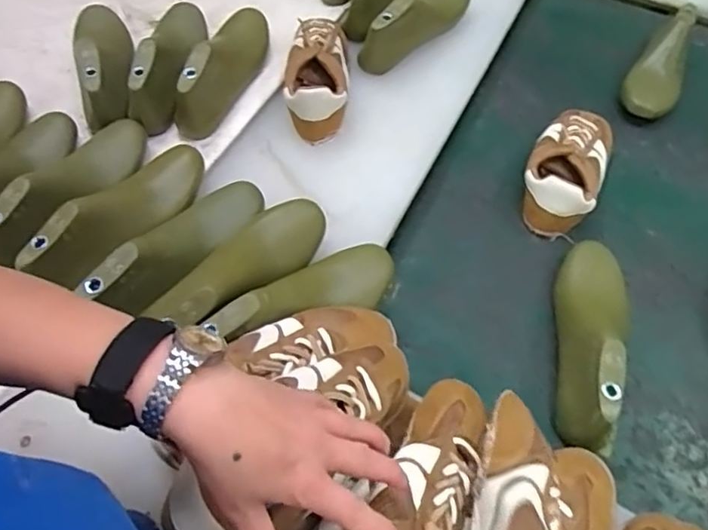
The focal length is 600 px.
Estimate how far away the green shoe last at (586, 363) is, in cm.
63.0
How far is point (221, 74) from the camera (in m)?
0.766
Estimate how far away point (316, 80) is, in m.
0.765
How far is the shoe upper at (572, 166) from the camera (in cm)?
79.3
